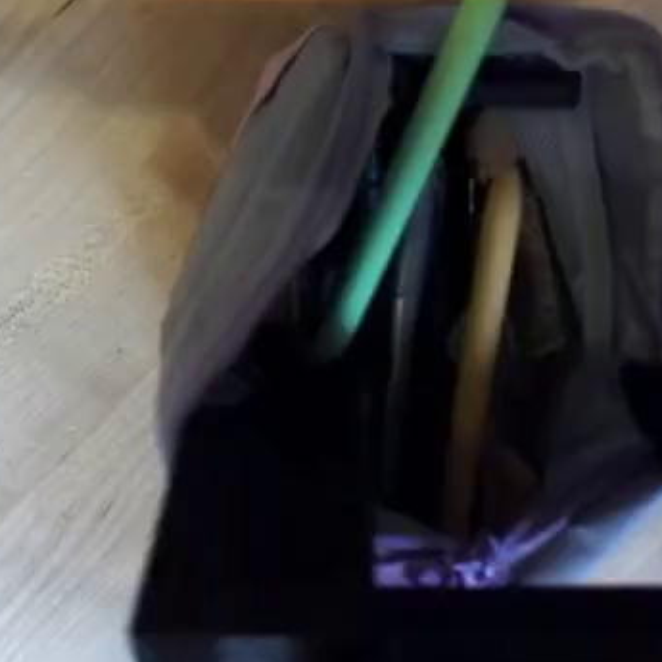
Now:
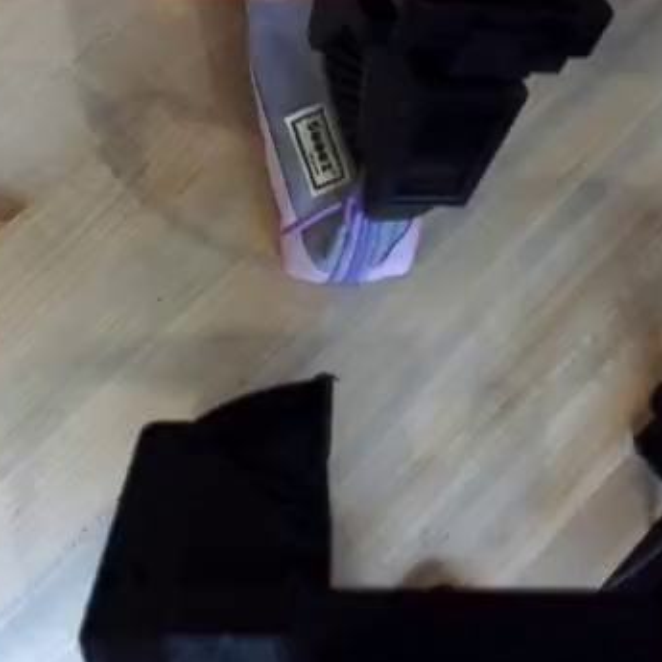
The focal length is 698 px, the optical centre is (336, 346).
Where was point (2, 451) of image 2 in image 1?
out of view
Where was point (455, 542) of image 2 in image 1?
out of view
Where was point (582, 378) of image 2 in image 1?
out of view
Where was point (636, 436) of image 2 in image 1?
out of view
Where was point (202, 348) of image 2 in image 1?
out of view
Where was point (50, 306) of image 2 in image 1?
out of view
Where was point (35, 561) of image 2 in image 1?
out of view
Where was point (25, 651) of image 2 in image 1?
out of view
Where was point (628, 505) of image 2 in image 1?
out of view
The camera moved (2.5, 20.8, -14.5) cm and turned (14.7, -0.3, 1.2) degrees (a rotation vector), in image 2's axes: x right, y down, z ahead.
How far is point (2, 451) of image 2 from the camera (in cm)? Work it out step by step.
In image 1: out of view, so can't triangulate
Estimated depth: about 34.6 cm
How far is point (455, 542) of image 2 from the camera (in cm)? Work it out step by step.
In image 1: out of view, so can't triangulate
Estimated depth: about 38.3 cm
